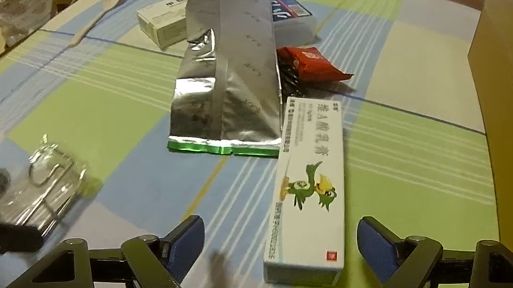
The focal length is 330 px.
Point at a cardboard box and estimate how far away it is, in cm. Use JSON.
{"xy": [304, 246], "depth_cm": 15.2}
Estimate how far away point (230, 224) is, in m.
0.19
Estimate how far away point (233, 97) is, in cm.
23.5
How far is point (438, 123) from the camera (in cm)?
25.8
